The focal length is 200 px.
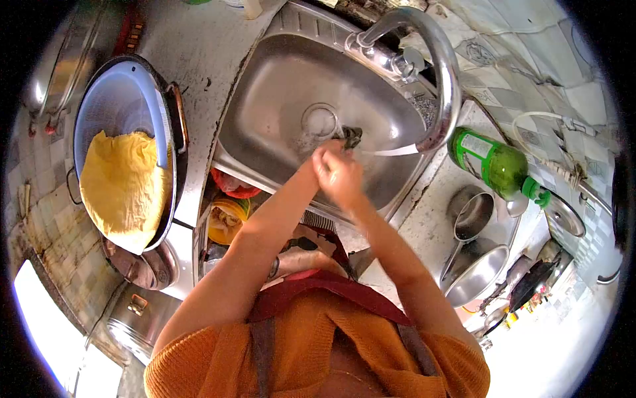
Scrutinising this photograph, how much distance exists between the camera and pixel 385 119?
0.529 meters

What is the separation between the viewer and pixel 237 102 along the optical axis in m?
0.472

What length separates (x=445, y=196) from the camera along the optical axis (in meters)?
0.450

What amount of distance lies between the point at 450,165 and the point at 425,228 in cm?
18.2

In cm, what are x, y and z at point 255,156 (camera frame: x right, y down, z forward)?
(-17.7, -13.4, 57.1)

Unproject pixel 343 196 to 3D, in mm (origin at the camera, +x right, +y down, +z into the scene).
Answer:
(57, -12, 418)

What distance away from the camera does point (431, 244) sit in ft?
1.738

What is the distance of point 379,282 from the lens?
1.858ft

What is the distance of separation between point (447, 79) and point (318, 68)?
0.411 metres

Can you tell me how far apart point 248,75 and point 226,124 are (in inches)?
6.05

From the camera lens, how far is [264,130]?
1.755 feet

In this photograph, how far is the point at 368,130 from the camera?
541mm

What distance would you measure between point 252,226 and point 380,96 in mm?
464

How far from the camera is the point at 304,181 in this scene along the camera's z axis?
1.403ft

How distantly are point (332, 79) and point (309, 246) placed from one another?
456mm

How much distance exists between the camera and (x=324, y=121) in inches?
21.14

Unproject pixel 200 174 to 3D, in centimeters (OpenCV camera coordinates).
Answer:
(-25.3, -6.2, 39.6)
